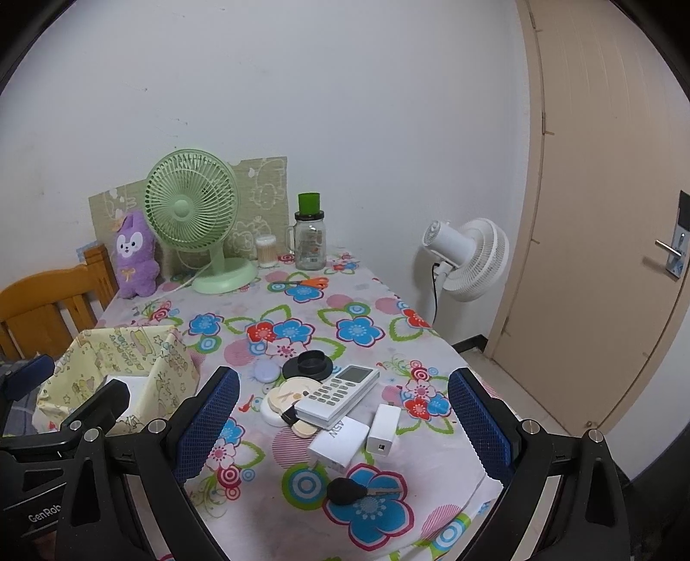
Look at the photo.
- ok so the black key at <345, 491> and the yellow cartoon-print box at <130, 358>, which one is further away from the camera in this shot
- The yellow cartoon-print box
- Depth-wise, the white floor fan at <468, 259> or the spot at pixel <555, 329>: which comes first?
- The white floor fan at <468, 259>
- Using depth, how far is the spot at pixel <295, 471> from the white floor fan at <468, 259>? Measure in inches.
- 29.3 in
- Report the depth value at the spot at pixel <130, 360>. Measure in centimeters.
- 28.8 cm
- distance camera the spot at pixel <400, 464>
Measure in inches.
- 9.4 in
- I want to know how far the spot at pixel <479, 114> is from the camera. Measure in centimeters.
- 73.7 cm
